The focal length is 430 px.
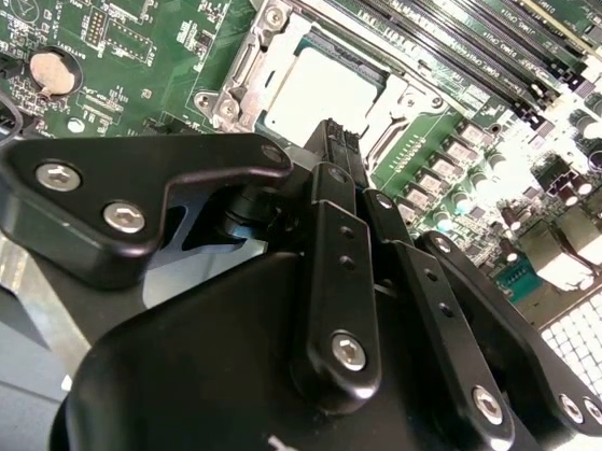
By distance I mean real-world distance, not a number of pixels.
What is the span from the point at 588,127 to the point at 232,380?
204 mm

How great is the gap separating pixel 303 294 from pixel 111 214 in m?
0.04

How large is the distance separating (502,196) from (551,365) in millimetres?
147

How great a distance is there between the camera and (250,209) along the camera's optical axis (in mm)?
118

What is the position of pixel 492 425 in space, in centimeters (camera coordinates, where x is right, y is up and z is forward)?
(3.2, -3.3, 7.0)

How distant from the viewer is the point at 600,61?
177 mm

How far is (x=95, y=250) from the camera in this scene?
0.07m

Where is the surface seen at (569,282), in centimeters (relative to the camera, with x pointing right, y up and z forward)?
(14.0, -3.0, 22.0)

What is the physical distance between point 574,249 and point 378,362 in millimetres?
192

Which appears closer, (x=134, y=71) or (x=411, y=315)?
(x=411, y=315)

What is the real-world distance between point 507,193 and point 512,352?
0.15 meters

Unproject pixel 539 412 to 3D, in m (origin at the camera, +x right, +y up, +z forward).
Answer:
(0.050, -0.039, 0.089)

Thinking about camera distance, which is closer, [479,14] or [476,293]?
[476,293]

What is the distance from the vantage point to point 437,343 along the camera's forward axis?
0.269ft

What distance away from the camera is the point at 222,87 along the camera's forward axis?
20.0cm

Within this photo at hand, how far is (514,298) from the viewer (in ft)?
0.84

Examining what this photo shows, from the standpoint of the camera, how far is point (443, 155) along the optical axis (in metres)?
0.21

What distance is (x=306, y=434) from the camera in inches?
2.42

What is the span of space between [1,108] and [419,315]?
8.91 inches

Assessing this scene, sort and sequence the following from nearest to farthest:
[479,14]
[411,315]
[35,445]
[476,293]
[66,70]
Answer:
[411,315]
[476,293]
[35,445]
[479,14]
[66,70]

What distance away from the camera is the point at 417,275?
0.10 meters

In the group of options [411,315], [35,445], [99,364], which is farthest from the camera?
[35,445]
